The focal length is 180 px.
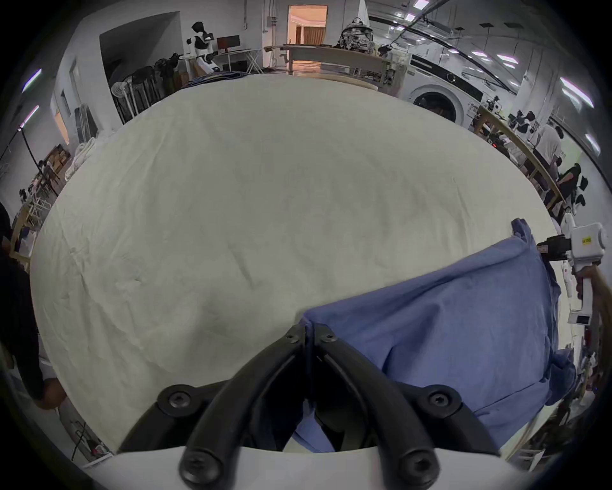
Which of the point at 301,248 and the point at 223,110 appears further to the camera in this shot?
the point at 223,110

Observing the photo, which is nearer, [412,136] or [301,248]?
[301,248]

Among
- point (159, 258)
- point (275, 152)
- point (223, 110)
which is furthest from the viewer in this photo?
point (223, 110)

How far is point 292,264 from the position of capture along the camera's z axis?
0.15 metres

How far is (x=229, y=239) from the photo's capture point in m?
0.16

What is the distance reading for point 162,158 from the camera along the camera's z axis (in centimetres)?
20.9

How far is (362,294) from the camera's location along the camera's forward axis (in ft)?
0.47

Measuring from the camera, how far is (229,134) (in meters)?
0.24

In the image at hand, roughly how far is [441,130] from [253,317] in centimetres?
67.9

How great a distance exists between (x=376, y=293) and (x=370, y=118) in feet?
1.28

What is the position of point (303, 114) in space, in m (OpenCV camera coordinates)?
(-0.005, -0.262, 0.301)

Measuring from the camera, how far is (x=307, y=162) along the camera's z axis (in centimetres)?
21.6

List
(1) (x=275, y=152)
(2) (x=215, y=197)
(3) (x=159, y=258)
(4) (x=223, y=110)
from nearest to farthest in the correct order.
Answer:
(3) (x=159, y=258) < (2) (x=215, y=197) < (1) (x=275, y=152) < (4) (x=223, y=110)

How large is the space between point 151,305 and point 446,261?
30.2 centimetres

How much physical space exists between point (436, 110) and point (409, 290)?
1.50 metres

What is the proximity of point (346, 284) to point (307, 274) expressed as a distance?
1.32 inches

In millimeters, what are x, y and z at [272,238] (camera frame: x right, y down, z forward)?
(-30, -6, 161)

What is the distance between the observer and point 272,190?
0.616 ft

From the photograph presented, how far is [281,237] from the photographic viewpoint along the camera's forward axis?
16.2 cm

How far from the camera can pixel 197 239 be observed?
0.15 metres

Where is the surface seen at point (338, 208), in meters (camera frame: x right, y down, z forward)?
(0.034, -0.038, 0.184)

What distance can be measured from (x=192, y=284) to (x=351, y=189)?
0.626 feet

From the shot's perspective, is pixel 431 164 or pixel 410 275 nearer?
pixel 410 275
